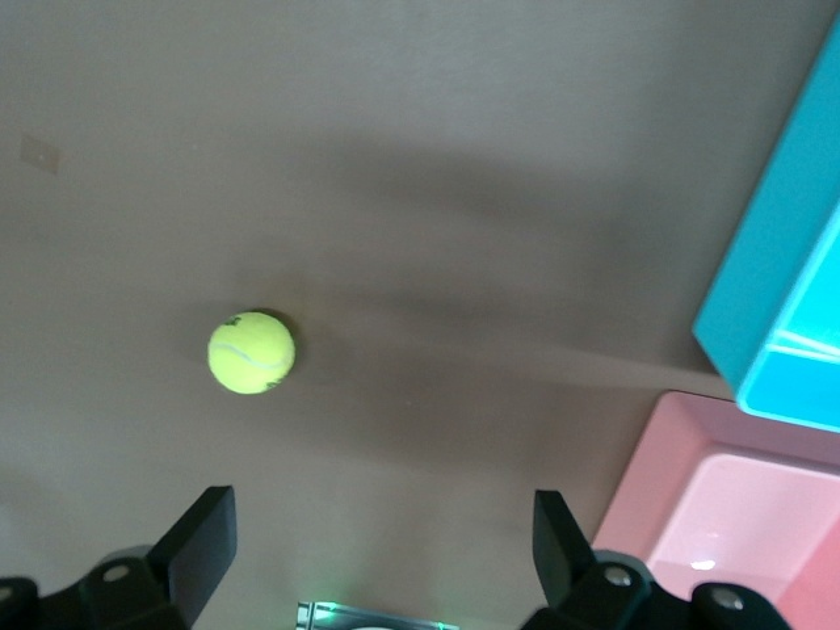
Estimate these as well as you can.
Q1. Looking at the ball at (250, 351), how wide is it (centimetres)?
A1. About 6.9cm, judging by the image.

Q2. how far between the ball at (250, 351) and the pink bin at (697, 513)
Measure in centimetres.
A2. 45.9cm or so.

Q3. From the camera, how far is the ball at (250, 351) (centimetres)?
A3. Approximately 40.0cm.

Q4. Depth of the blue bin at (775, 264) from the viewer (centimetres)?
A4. The blue bin at (775, 264) sits about 33.4cm away.

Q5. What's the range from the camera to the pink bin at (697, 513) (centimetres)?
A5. 50.6cm from the camera.

